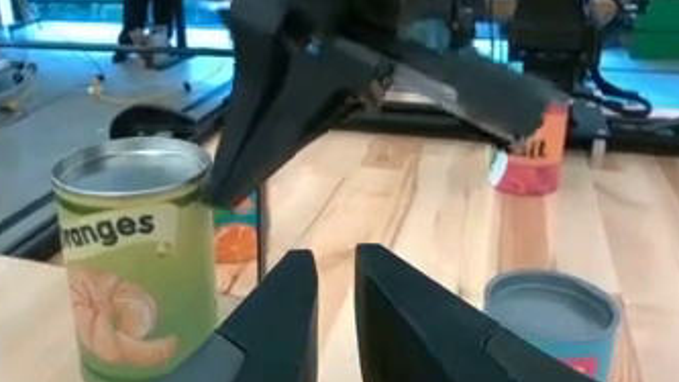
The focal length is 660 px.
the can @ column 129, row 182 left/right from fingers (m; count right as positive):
-0.07
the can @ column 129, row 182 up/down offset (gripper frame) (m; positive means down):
0.05
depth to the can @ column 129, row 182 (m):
0.27
